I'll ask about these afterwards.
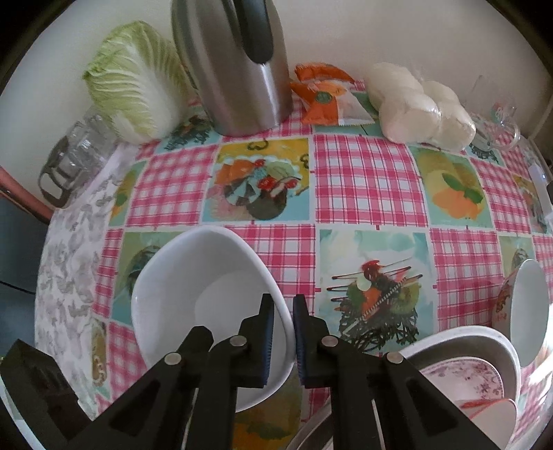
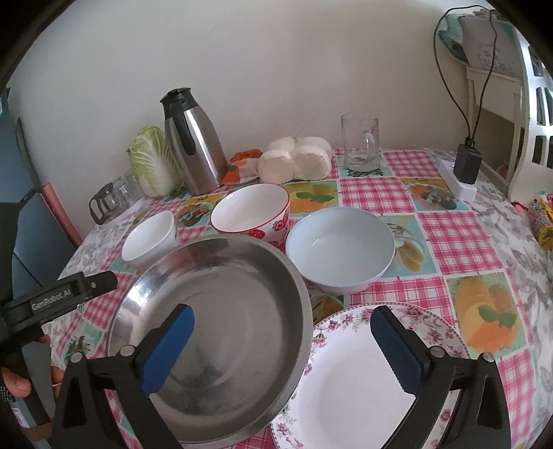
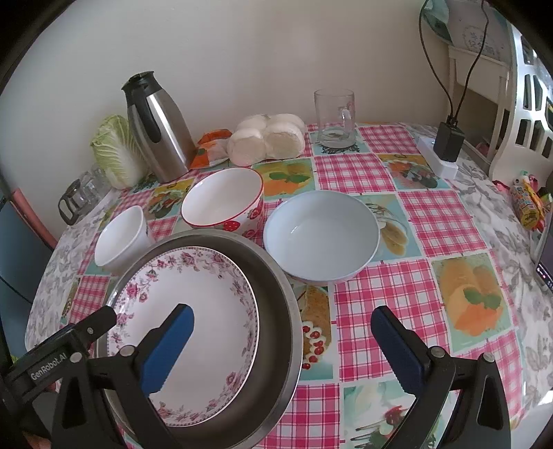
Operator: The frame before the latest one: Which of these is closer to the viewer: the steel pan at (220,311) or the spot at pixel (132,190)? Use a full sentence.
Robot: Looking at the steel pan at (220,311) and the spot at pixel (132,190), the camera sits closer to the steel pan at (220,311).
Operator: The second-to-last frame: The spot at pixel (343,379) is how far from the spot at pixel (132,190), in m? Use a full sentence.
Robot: The spot at pixel (343,379) lies at a distance from the spot at pixel (132,190) of about 0.741m.
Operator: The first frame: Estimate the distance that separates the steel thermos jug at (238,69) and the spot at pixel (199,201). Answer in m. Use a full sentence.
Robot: In the real scene, the steel thermos jug at (238,69) and the spot at pixel (199,201) are separated by 0.157m, point to point.
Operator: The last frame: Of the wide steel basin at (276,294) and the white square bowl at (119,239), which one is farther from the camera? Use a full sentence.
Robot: Between the white square bowl at (119,239) and the wide steel basin at (276,294), the more distant from the lens is the white square bowl.
